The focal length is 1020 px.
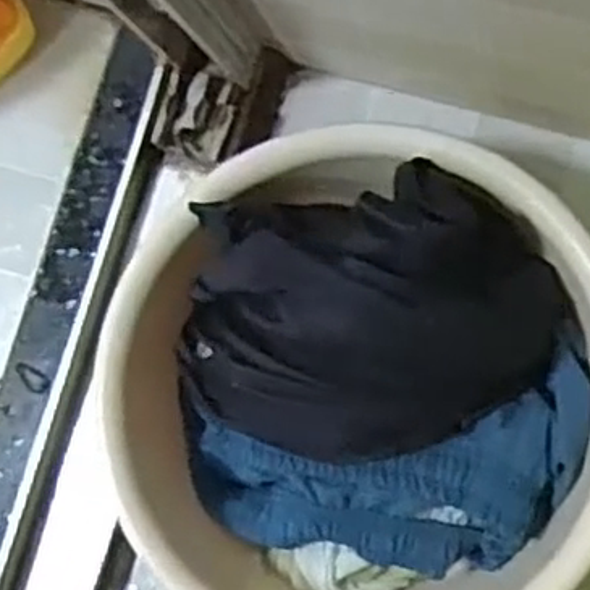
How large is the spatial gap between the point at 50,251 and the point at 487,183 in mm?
328

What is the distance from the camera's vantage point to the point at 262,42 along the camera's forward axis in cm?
70.9

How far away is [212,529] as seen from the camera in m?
0.650

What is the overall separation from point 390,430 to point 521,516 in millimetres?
96

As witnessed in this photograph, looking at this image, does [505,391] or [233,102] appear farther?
[233,102]

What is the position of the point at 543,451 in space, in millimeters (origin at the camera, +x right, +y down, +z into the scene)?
(149, 94, 601)

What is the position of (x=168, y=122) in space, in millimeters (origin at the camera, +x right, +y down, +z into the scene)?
(-87, -120, 718)

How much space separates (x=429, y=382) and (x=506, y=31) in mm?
204

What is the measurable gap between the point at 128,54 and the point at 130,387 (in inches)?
10.39

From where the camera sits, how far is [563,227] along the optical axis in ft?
1.902

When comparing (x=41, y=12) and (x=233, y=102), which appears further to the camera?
(x=41, y=12)

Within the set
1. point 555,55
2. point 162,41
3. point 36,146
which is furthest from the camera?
point 36,146

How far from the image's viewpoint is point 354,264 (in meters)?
0.555

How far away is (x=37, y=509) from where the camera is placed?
0.719 meters

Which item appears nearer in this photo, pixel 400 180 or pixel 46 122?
pixel 400 180

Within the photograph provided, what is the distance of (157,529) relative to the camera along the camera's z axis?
62.3 centimetres

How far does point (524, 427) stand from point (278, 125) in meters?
0.294

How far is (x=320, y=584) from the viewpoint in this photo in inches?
25.15

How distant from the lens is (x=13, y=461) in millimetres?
744

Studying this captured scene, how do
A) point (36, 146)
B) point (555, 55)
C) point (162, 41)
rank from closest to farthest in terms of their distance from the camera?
point (555, 55), point (162, 41), point (36, 146)

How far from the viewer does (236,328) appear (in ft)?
1.916

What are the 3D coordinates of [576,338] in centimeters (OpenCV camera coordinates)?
(17.2, 2.7, 61.3)

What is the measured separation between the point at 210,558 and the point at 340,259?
213mm
